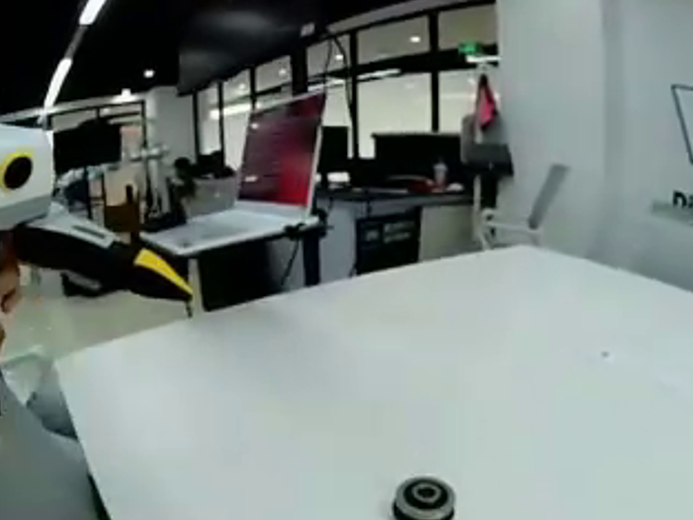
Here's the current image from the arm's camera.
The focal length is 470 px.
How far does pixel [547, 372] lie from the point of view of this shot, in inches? 20.0 in
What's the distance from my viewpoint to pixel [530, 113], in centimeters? 233.8 cm
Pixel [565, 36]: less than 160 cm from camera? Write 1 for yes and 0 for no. 0
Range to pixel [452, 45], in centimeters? 316.5 cm
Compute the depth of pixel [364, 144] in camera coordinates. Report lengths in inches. 157.2 in
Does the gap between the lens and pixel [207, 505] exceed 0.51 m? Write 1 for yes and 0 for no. 0
